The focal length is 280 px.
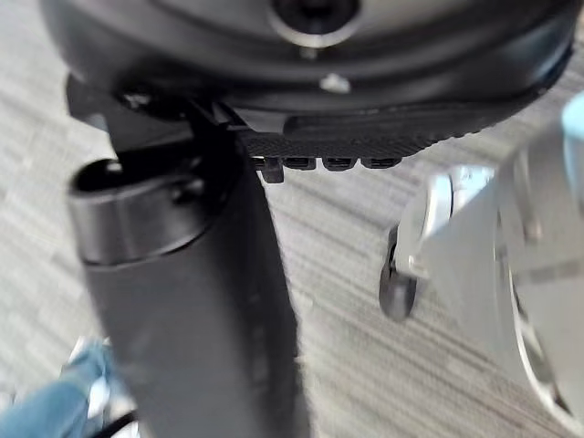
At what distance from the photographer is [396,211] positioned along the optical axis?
57.9cm

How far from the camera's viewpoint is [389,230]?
1.903 feet

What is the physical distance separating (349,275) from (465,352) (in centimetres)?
27.0

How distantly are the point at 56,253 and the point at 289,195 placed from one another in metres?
0.711

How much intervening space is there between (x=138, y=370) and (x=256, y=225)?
0.041 metres

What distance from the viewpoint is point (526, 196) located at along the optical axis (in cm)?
11.6

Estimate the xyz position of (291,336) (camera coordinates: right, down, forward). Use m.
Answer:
(-0.002, 0.033, 0.080)

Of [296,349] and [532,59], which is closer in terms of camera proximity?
[532,59]

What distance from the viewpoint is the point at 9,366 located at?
32.91 inches

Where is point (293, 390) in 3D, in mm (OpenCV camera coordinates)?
(-1, 49, 81)

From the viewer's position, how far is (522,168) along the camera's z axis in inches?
4.66

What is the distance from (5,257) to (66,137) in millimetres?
426

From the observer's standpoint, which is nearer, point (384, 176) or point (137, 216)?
point (137, 216)

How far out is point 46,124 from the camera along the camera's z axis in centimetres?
79.6

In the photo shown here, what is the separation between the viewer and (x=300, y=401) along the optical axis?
3.38 inches

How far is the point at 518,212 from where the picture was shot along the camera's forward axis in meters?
0.121

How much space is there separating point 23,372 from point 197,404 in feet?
3.914

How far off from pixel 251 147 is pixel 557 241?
0.387ft

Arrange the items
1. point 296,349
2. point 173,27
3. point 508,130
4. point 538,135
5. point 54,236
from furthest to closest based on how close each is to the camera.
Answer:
1. point 54,236
2. point 508,130
3. point 538,135
4. point 296,349
5. point 173,27

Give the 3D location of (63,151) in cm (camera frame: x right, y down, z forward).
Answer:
(-67.2, -20.6, 78.1)

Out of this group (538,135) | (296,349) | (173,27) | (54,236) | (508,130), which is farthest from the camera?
(54,236)

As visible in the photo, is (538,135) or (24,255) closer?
(538,135)

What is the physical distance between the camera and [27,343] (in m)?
0.813
